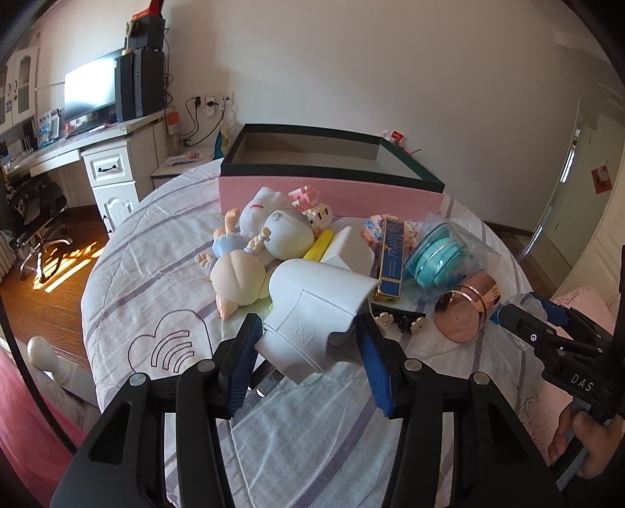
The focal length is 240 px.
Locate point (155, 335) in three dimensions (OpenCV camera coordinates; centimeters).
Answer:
(-10.5, 5.4, 13.7)

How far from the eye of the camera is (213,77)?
100.3 centimetres

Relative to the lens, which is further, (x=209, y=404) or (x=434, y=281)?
(x=434, y=281)

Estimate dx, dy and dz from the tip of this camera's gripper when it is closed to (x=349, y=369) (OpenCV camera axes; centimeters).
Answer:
(2.8, 3.7, 0.9)

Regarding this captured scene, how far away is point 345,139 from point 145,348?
0.47m

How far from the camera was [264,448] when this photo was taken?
0.317 feet

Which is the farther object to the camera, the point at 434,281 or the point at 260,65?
the point at 260,65

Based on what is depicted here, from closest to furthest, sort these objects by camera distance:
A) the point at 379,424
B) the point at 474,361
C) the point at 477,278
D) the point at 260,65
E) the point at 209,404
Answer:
the point at 209,404 < the point at 379,424 < the point at 474,361 < the point at 477,278 < the point at 260,65

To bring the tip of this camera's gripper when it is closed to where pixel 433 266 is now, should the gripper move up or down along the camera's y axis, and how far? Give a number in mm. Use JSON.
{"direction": "up", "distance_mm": 27}

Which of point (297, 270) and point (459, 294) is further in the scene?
point (459, 294)

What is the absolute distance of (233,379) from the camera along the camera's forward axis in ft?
0.23

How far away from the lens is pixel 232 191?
0.24 meters

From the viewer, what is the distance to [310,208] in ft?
0.74

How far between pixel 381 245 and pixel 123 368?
23.0 cm

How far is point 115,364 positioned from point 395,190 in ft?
1.05

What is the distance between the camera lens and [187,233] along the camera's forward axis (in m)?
0.22

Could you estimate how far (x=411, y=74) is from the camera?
3.530 ft

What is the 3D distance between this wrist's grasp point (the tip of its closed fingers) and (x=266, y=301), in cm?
5.2

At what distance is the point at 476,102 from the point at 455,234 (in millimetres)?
1880

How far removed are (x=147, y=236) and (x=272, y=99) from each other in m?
1.29

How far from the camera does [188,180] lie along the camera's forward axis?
0.32 metres

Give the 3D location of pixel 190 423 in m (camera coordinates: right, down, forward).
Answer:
(-0.031, 0.045, 0.047)

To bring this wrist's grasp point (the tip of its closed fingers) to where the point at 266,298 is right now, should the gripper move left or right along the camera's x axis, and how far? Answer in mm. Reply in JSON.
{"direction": "left", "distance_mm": 30}

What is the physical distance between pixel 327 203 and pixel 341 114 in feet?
4.19

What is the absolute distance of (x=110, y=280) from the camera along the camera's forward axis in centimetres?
16.2

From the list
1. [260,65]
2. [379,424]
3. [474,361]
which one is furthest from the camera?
[260,65]

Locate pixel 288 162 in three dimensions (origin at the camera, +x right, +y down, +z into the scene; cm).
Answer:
(-3.1, -16.3, 39.0)
